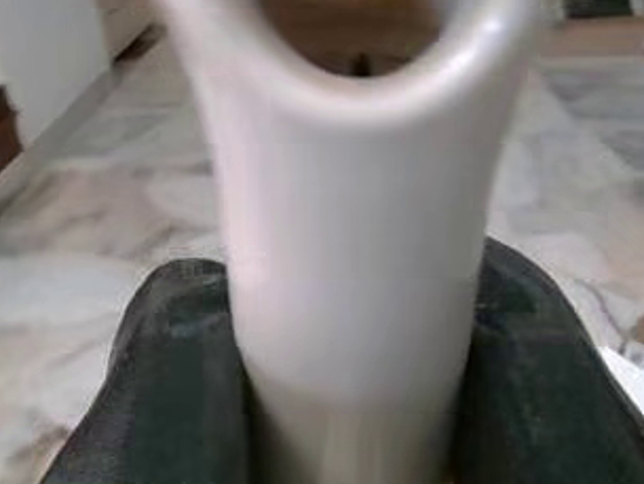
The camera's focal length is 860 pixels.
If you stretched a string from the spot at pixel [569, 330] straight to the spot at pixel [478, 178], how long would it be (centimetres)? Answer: Around 2.4 cm
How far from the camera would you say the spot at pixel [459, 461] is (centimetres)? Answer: Around 8.1 cm
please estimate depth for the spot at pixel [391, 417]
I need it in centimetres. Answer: Around 7.3 cm
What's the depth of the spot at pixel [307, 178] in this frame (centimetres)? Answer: Around 6.1 cm
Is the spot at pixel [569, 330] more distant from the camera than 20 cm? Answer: No
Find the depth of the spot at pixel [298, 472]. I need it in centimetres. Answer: Around 7.7 cm
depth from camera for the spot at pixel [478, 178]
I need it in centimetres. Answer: Around 6.7 cm
